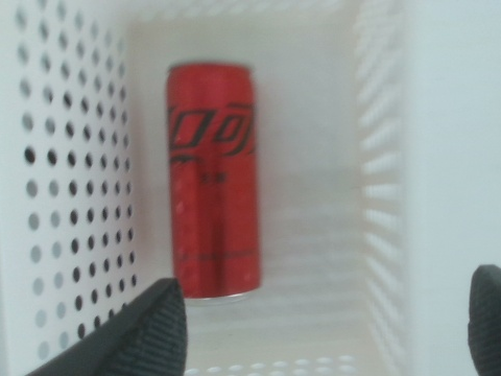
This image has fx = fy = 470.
> Which way is the red can, left or right of the gripper jaws?
Left
